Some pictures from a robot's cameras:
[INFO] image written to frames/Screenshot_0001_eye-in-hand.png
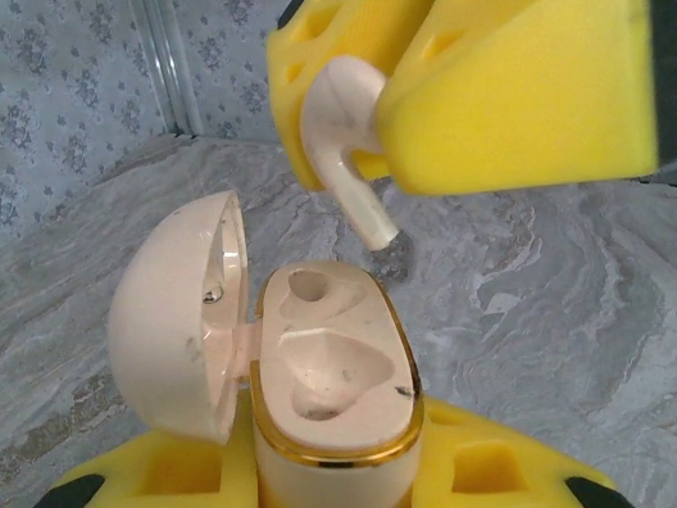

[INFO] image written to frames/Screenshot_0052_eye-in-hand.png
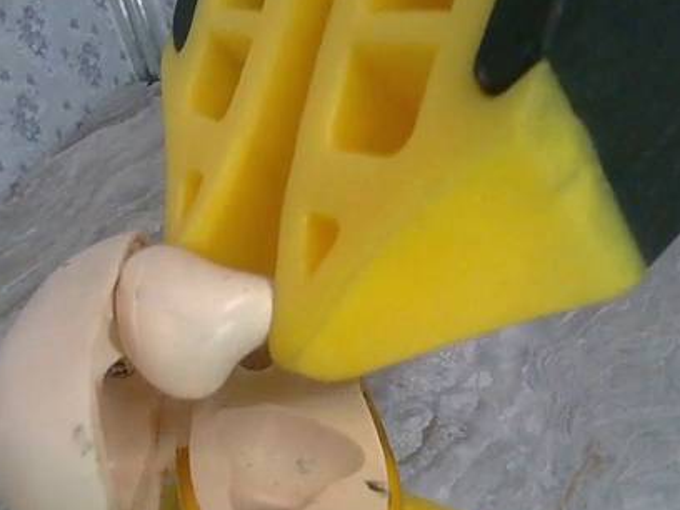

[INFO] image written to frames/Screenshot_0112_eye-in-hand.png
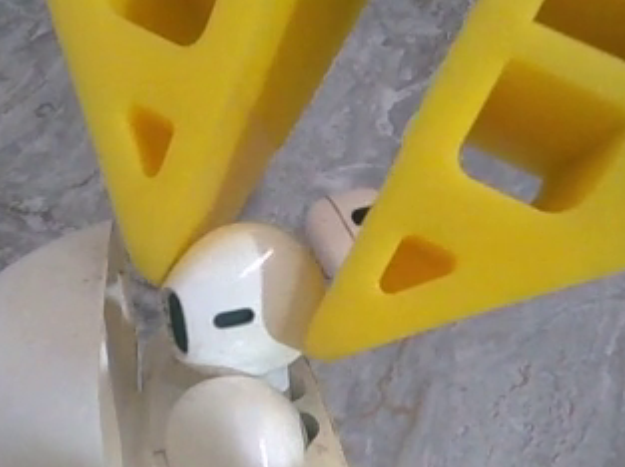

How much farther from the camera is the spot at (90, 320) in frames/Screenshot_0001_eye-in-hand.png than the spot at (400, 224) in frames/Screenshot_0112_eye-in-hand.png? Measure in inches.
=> 14.3
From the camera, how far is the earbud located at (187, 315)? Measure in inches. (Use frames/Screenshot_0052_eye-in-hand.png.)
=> 2.2
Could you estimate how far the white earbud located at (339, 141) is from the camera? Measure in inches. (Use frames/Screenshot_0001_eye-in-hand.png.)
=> 2.3
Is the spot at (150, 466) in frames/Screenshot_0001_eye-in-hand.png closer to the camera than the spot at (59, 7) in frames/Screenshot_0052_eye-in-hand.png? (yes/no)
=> Yes.
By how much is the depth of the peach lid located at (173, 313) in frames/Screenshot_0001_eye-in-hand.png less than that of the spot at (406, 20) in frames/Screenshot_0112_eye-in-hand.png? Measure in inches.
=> 18.5
